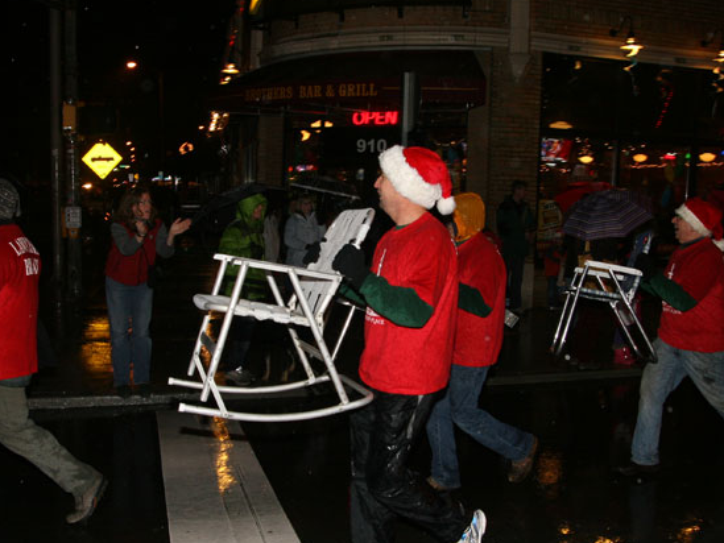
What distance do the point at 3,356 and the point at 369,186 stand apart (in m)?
10.5

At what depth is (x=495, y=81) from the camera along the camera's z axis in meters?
13.7

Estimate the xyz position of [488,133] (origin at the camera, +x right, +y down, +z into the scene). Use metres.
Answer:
(2.24, -2.44, 13.66)

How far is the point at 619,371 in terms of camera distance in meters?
8.83

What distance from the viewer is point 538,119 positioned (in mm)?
13782

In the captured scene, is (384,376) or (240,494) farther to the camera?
(240,494)

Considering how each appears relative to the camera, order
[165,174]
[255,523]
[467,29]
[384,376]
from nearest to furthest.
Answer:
[384,376]
[255,523]
[467,29]
[165,174]

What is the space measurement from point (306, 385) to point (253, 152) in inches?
468

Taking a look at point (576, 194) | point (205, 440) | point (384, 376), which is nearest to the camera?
point (384, 376)

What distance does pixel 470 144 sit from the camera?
13.8 metres

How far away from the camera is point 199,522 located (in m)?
4.60

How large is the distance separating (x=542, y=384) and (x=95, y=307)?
7.58 meters

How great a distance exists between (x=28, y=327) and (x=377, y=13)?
11.0 metres

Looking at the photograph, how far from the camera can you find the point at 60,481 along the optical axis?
4.48 meters

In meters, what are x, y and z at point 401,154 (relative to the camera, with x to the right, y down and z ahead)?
(0.20, -0.58, 3.81)

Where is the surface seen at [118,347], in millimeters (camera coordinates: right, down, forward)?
(-2241, 695, 7094)

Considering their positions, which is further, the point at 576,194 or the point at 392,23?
the point at 392,23

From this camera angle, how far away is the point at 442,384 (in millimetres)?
3773

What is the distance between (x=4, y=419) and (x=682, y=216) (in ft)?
14.7

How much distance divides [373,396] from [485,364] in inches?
53.3

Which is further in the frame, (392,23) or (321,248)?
(392,23)

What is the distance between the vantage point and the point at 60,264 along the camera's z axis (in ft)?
42.1

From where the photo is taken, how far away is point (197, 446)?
6004 millimetres
